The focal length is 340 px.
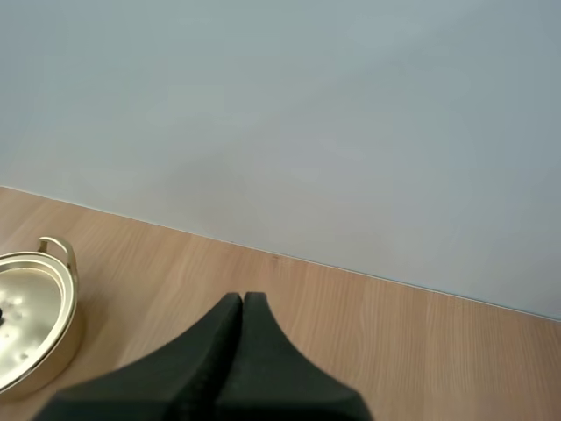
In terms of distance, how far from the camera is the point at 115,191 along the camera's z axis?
49.9cm

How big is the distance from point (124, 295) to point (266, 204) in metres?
0.234

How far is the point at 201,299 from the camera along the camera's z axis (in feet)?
1.494

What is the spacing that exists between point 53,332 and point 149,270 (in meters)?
0.148

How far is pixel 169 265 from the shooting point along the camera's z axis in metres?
0.491

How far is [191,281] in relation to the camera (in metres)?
0.474

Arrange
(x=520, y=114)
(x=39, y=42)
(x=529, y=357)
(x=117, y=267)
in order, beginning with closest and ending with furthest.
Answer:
1. (x=520, y=114)
2. (x=39, y=42)
3. (x=529, y=357)
4. (x=117, y=267)

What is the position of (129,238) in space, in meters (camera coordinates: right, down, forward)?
(-0.238, 0.037, 0.524)

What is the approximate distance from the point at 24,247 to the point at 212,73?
0.436 metres

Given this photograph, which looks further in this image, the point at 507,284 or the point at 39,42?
the point at 507,284

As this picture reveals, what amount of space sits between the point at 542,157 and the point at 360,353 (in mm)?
277

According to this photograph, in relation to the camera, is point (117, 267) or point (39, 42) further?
point (117, 267)

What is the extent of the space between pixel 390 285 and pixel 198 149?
306 mm

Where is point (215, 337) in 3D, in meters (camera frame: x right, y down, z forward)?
(-0.016, 0.029, 0.080)

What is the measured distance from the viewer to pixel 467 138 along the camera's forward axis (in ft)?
0.906

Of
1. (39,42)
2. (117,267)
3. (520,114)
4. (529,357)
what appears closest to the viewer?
(520,114)

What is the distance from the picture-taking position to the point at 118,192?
49.8 centimetres

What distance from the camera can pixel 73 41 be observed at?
1.024 feet

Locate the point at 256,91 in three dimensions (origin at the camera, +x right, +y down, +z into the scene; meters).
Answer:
(-0.023, -0.108, 0.300)

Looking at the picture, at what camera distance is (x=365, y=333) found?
1.381 ft

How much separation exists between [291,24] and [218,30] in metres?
0.060

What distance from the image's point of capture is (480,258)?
15.00 inches

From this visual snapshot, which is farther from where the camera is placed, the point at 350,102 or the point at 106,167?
the point at 106,167
